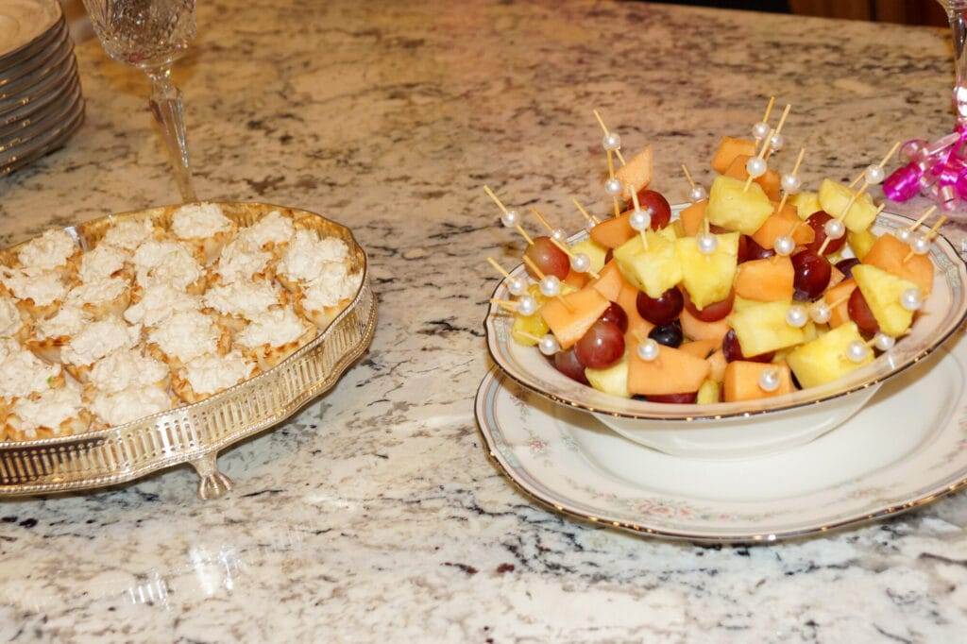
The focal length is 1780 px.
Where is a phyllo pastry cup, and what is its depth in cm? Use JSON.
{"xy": [211, 375], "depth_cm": 93.1}
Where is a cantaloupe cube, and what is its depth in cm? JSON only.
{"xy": [666, 372], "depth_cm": 82.5}
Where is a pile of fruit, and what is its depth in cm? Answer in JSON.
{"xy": [721, 282], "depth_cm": 83.4}
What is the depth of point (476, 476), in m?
0.920
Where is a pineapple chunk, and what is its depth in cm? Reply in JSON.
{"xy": [826, 357], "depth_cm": 81.9}
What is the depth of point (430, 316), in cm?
107.9
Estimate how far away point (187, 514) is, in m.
0.923
